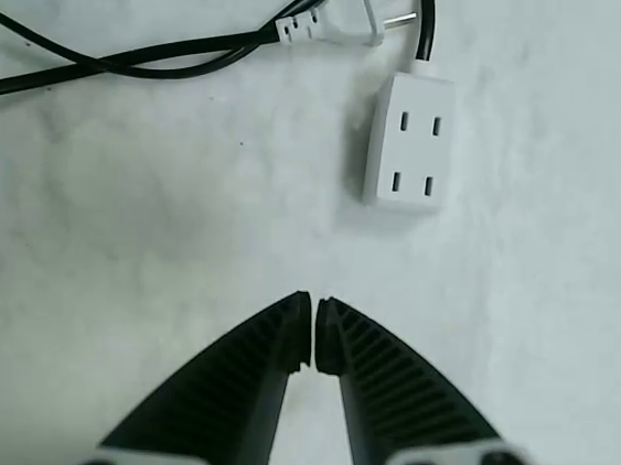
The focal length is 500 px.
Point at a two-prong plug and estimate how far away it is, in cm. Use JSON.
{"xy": [325, 22], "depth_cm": 18.5}
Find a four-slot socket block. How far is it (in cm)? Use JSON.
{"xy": [407, 140], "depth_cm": 17.8}
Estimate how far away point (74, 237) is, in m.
0.190
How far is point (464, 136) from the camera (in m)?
0.201
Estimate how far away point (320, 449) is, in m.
0.198
